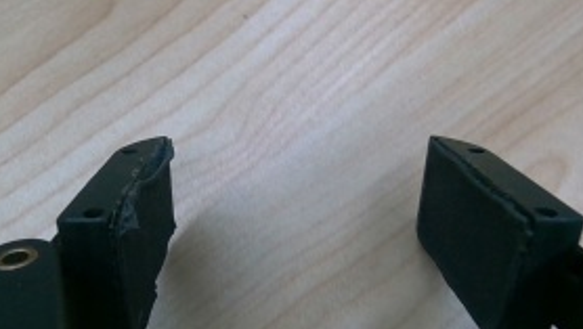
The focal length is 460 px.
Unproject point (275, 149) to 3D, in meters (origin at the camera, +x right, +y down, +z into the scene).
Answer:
(-0.004, -0.004, 0.118)

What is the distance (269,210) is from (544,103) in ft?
0.26

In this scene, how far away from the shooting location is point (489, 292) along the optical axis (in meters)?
0.08

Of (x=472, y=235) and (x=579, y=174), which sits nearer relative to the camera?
(x=472, y=235)

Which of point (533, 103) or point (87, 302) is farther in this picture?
point (533, 103)

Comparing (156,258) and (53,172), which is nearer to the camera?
(156,258)

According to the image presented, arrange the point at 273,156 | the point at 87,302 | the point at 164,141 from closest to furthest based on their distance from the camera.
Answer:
the point at 87,302 → the point at 164,141 → the point at 273,156

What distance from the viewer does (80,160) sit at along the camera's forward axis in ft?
0.39

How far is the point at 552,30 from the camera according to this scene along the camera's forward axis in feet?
0.45

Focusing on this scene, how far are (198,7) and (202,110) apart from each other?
38 millimetres

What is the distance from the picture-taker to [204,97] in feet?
0.41

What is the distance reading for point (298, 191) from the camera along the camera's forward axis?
113 millimetres

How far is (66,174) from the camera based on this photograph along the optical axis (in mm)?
115

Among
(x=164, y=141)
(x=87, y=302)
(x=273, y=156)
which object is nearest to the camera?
(x=87, y=302)

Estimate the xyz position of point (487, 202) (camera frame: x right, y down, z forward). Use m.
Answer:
(0.032, 0.006, 0.076)

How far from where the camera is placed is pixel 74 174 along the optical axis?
0.12 m

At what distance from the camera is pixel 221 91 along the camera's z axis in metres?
0.13

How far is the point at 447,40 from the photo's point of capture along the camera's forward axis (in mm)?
134

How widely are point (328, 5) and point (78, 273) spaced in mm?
107

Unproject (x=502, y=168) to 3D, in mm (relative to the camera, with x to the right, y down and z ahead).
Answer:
(37, 1, 81)

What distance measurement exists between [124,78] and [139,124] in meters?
0.02

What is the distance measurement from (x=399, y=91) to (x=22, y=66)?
0.360ft
